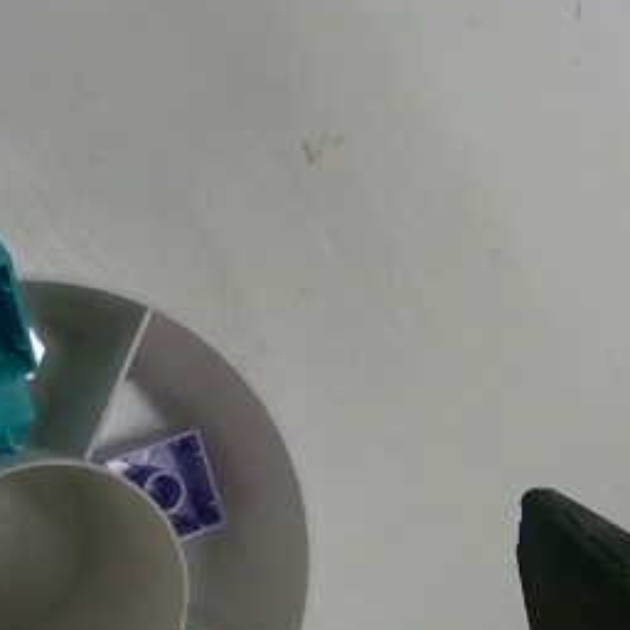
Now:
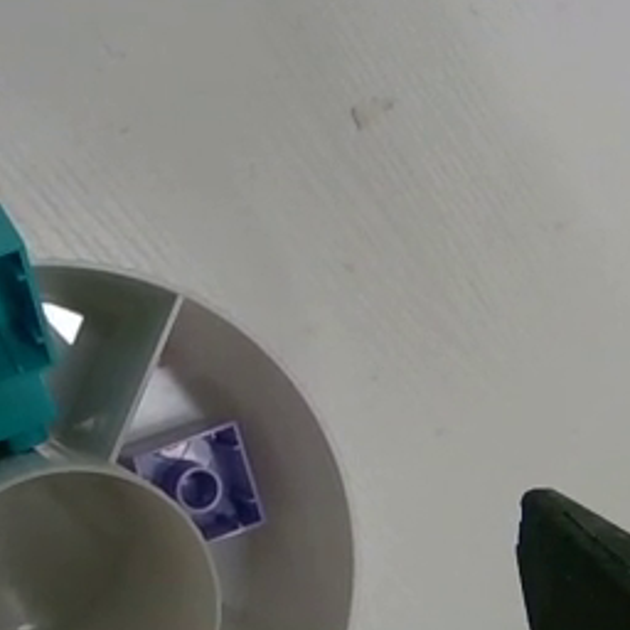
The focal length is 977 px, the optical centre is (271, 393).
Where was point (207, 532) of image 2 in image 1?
[176, 529]
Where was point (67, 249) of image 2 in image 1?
[39, 269]
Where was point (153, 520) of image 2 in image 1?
[127, 515]
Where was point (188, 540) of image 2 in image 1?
[160, 533]
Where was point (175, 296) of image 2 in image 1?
[145, 309]
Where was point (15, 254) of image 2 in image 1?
[3, 268]
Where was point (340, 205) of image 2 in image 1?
[294, 232]
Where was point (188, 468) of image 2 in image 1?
[152, 474]
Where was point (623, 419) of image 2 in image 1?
[558, 433]
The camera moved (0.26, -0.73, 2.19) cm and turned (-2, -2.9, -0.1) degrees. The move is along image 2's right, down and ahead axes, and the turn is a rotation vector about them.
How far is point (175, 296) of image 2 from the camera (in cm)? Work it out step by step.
Same point in image 1: (145, 309)
Lens distortion: small
With the camera's turn undone = (145, 309) rotated by (2, 2.9, 0.1) degrees = (195, 275)
Disparity in y = 275 - 296 = -21 px
Pixels from centre = 275 - 393 = -118 px
Depth = (focal length · move down - pixels from centre · move ahead) / disparity = (977 · (-0.73) - (-118) · 2.19) / (-21) = (-713.21 - (-258.42)) / (-21) = -454.79 / (-21) = 21.7 cm
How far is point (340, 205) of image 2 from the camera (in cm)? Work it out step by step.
Same point in image 1: (294, 232)
Lens distortion: small
With the camera's turn undone = (294, 232) rotated by (2, 2.9, 0.1) degrees = (344, 196)
Disparity in y = 196 - 205 = -9 px, too small to triangulate
Depth ≈ 34.0 cm
